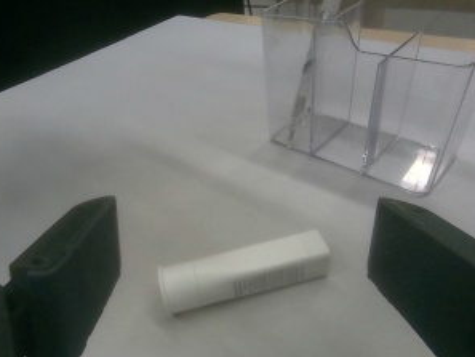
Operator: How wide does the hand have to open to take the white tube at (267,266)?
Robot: 2.4cm
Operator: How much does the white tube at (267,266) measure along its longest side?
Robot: 8.7cm
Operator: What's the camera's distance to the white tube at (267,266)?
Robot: 17.6cm
